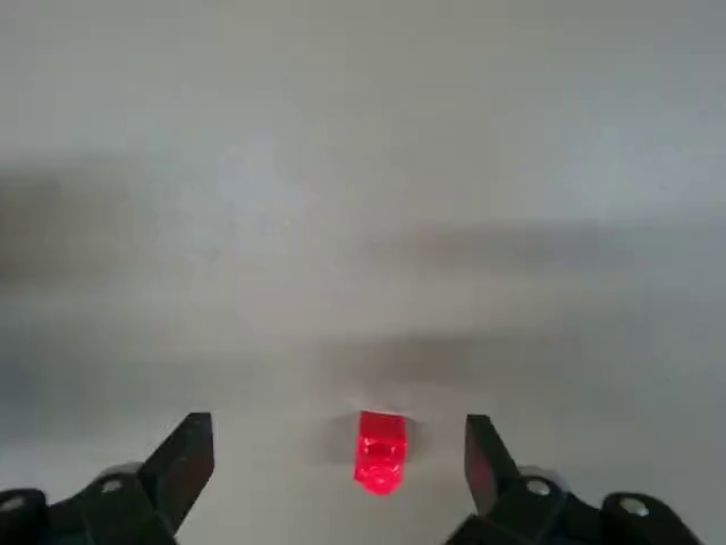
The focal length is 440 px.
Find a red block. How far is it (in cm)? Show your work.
Pixel: (381, 432)
Edges: (377, 494), (385, 415)
Apparent size = sqrt((385 - 377)**2 + (494 - 415)**2) = 79 px
True size ~ 5.1 cm
Distance = focal length * true size / apparent size = 440 * 5.1 / 79 = 28.4 cm
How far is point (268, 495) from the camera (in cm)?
31.5
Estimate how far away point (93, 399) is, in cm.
30.8
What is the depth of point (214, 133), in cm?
28.1
